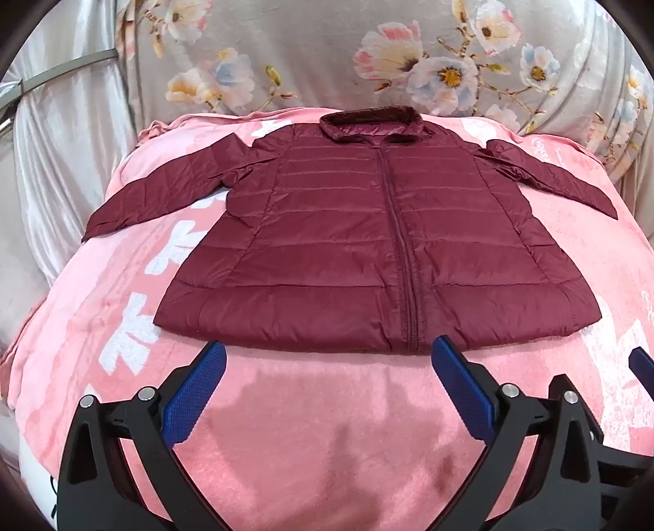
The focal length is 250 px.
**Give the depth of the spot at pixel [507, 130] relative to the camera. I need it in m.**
0.53 metres

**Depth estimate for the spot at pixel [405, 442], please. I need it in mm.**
144 millimetres

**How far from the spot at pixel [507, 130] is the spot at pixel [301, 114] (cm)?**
62 centimetres

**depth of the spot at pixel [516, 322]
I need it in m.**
0.17 metres

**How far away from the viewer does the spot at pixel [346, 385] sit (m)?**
0.18 metres

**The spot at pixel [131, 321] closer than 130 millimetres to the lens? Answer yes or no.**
No

